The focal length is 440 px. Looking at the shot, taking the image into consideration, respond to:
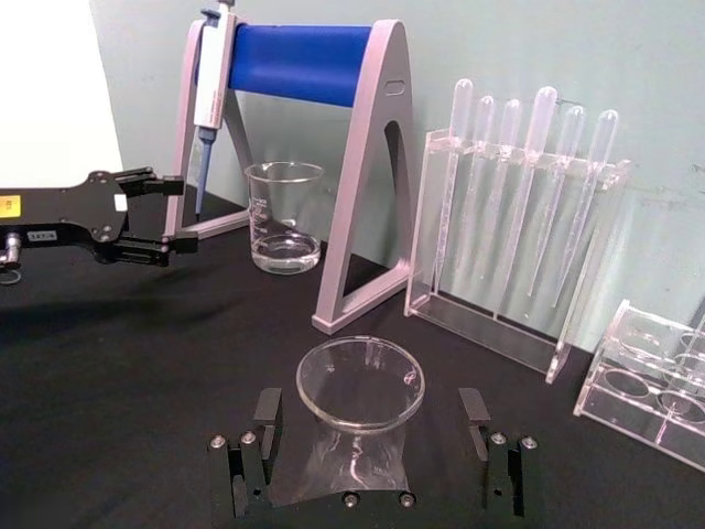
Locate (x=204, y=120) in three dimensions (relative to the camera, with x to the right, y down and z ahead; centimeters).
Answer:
(-15.9, -15.8, 47.3)

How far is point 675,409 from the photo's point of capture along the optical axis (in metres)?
0.330

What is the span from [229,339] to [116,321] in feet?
0.390

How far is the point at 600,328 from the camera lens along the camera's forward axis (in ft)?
1.318

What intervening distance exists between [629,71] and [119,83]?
92.2cm

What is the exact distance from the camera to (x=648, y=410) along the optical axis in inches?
12.23

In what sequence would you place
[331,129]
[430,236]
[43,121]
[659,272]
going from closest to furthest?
[659,272] → [430,236] → [331,129] → [43,121]

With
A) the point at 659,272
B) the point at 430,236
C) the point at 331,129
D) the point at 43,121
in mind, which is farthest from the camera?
the point at 43,121

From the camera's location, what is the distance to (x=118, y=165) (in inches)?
40.00

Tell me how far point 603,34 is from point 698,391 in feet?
0.947

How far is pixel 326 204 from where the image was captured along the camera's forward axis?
1.957ft

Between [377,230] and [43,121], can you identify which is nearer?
[377,230]

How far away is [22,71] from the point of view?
830 millimetres

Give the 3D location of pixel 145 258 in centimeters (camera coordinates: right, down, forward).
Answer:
(-16.2, -0.5, 34.4)

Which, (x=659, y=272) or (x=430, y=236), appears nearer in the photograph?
(x=659, y=272)

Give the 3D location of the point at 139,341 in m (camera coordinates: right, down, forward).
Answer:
(-0.194, 0.070, 0.397)

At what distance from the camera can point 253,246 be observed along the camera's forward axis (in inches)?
20.52

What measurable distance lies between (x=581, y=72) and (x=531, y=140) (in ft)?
0.244

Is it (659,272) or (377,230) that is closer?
(659,272)

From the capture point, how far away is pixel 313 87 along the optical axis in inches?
16.03

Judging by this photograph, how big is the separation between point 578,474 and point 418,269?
22.0cm

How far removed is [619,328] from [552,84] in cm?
21.8

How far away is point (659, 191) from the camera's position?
0.337 metres
